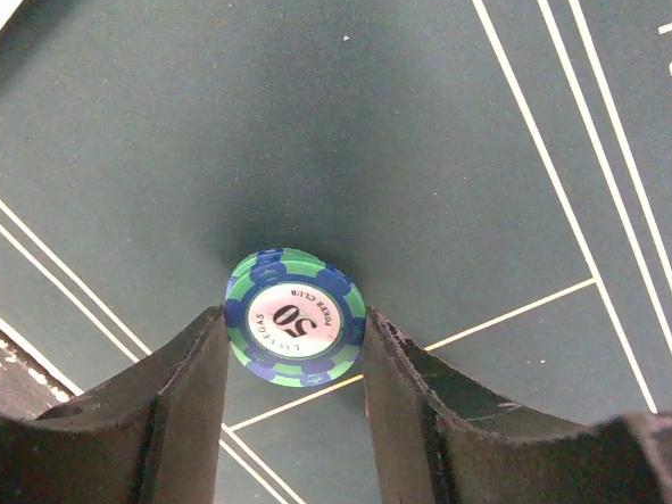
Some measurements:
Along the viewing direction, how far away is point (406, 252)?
15.9 centimetres
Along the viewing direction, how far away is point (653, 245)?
15.6 centimetres
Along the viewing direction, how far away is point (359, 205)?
15.1 centimetres
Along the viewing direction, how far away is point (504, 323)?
17.2 centimetres
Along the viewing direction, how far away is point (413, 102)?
13.5 centimetres
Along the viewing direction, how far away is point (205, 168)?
14.5 centimetres
